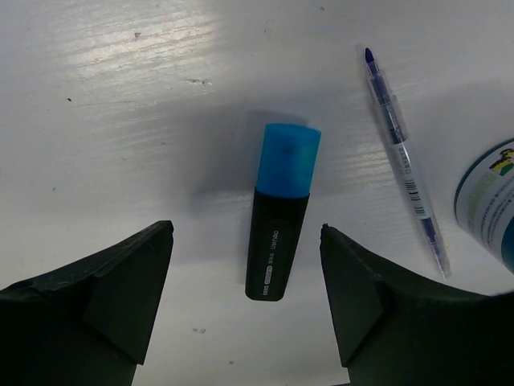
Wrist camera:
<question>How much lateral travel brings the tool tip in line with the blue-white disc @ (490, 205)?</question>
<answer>11.7 centimeters right</answer>
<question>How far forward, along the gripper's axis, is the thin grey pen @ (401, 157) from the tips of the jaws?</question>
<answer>3.4 centimeters</answer>
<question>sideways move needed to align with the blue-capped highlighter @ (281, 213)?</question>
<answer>1.8 centimeters right</answer>
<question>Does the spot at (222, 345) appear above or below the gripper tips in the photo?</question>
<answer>Below</answer>
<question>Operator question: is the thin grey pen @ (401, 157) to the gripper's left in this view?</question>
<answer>No</answer>
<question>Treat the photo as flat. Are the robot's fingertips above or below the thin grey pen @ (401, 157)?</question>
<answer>Below</answer>
